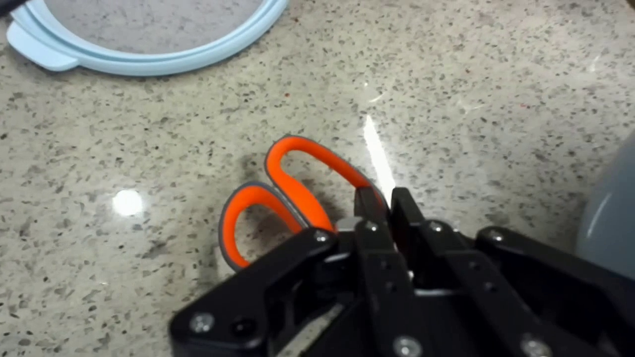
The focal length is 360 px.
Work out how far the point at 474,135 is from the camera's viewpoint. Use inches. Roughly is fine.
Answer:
approx. 9 in
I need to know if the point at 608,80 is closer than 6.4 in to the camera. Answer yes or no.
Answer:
no
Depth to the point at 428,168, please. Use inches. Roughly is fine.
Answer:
approx. 8 in
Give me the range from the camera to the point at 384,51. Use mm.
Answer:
approx. 244 mm
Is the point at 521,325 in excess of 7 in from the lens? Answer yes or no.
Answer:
no
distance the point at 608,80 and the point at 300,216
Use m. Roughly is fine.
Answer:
approx. 0.24 m
